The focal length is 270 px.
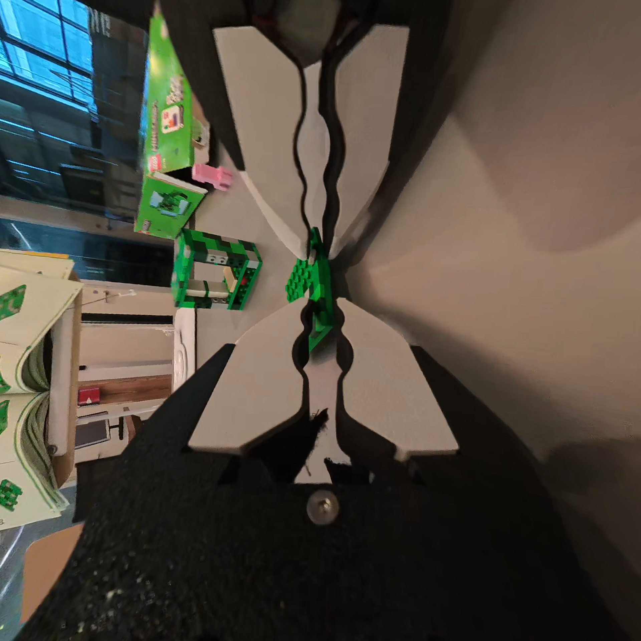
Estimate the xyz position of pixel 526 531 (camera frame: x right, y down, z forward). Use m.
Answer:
(0.038, 0.039, 0.050)

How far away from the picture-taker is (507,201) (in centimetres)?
9.5

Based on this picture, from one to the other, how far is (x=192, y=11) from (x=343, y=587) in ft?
0.475

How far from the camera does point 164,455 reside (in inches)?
2.41

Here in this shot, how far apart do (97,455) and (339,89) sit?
414.7cm

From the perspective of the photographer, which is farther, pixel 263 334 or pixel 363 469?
pixel 363 469

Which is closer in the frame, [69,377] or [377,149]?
[377,149]

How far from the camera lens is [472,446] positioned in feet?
0.210

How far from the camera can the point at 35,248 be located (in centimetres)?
324.8

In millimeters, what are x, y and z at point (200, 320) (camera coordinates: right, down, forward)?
(-186, 0, 417)

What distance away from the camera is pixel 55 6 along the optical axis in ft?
10.051

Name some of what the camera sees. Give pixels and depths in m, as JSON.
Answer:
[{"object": "pale table", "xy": [485, 242], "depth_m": 0.101}, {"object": "flat green Lego plate assembly", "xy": [310, 281], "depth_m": 0.157}, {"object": "green booklet", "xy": [166, 208], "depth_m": 0.444}, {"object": "green Lego box", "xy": [170, 100], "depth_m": 0.349}]

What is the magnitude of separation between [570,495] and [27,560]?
82.56 inches

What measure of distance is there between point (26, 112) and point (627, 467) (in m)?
6.006

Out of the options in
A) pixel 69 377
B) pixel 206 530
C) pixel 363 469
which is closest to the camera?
pixel 206 530

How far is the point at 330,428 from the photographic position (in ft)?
0.552

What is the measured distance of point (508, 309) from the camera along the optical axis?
9.4cm

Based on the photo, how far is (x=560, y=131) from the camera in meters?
0.084
